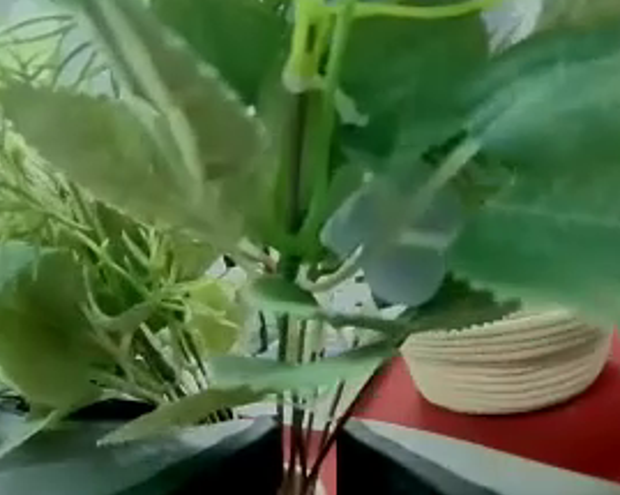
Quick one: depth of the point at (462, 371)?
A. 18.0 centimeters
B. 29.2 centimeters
B. 29.2 centimeters

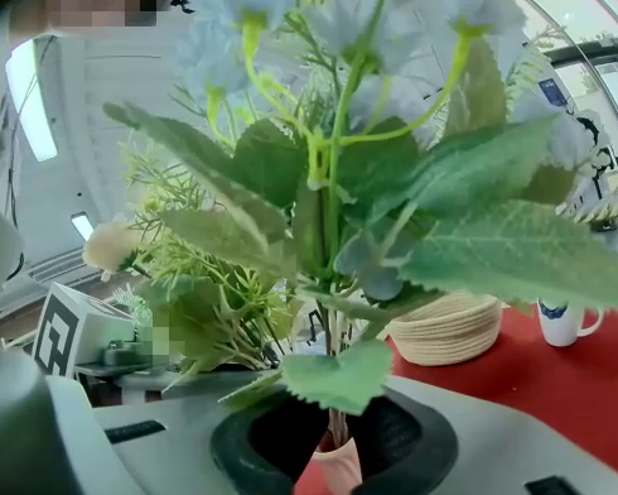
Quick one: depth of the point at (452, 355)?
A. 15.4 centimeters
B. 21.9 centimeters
B. 21.9 centimeters

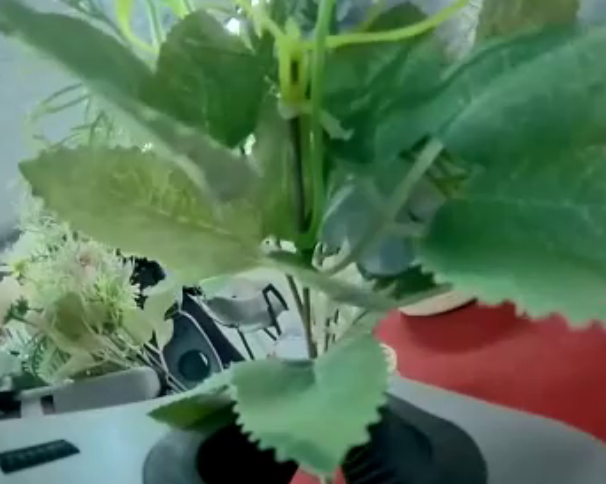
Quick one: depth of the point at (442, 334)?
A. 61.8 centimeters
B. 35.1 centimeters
B. 35.1 centimeters

